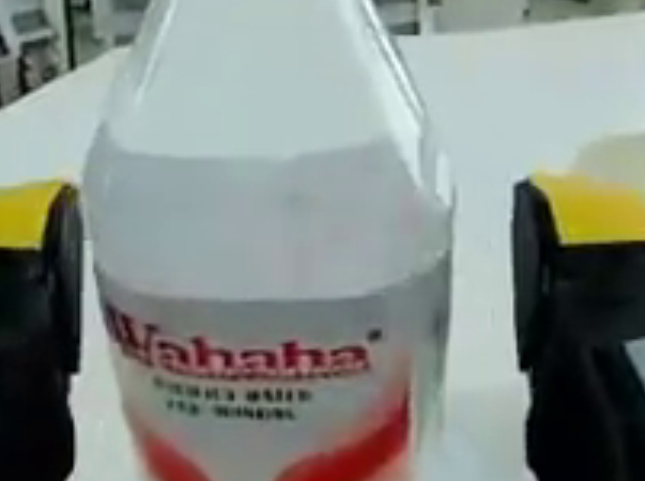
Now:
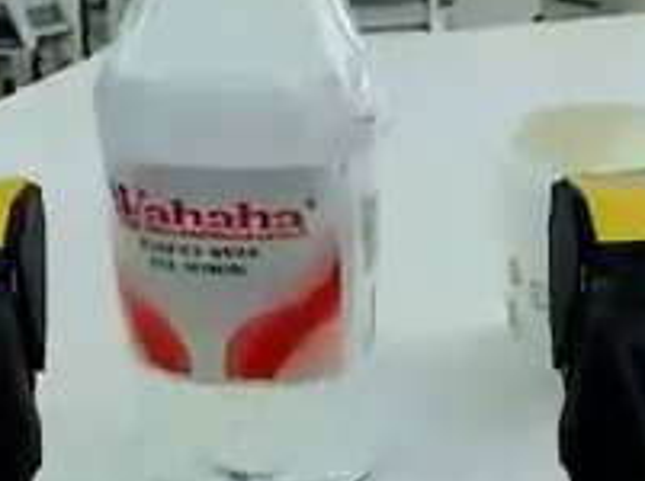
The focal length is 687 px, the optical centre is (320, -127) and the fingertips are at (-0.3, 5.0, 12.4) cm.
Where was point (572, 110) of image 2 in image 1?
[619, 140]
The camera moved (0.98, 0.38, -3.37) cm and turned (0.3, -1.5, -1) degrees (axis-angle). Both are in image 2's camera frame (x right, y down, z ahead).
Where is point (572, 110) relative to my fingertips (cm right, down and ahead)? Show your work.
In image 1: (619, 140)
Lens distortion: too large to triangulate
Depth ≈ 22.9 cm
Right of the camera ≈ 9.3 cm
Down from the camera ≈ 8.7 cm
From the fingertips = (right, down, depth) - fingertips = (9.3, 8.7, 22.9) - (-0.3, 5.0, 12.4) = (9.6, 3.7, 10.5) cm
Between the fingers? no
